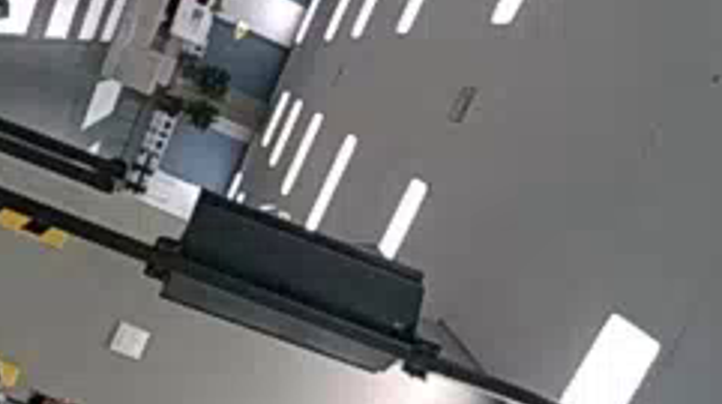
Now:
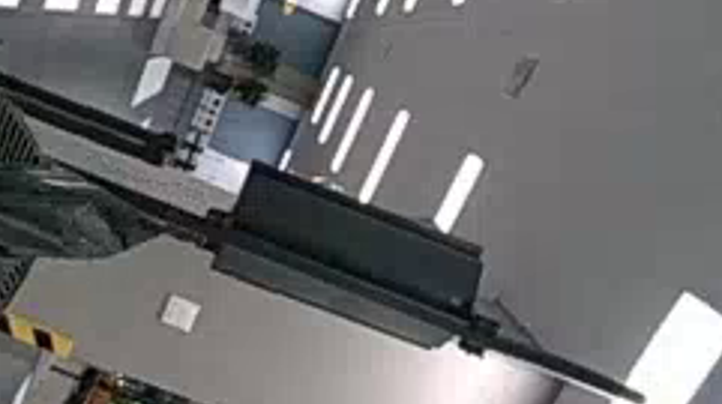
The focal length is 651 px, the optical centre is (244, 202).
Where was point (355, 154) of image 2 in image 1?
[303, 178]
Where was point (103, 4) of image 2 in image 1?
[53, 28]
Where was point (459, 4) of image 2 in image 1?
[404, 33]
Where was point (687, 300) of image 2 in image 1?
[615, 322]
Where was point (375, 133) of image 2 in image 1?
[324, 157]
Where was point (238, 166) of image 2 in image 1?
[188, 189]
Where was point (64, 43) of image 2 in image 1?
[13, 67]
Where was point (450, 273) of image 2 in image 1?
[393, 298]
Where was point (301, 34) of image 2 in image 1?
[251, 58]
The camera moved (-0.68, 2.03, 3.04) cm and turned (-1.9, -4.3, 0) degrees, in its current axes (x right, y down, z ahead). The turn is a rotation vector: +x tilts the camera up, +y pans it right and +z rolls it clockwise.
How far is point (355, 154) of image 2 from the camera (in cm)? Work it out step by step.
In image 1: (303, 178)
Lens distortion: small
Without the rotation = (303, 178) rotated by (1.9, 4.3, 0) degrees = (353, 156)
Parallax in x = 353 - 355 = -2 px, too small to triangulate
Depth: about 775.3 cm
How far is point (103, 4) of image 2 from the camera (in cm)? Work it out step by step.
In image 1: (53, 28)
Lens distortion: small
Without the rotation = (53, 28) rotated by (1.9, 4.3, 0) degrees = (103, 8)
Parallax in y = 8 - 4 = 4 px, too small to triangulate
Depth: about 398.6 cm
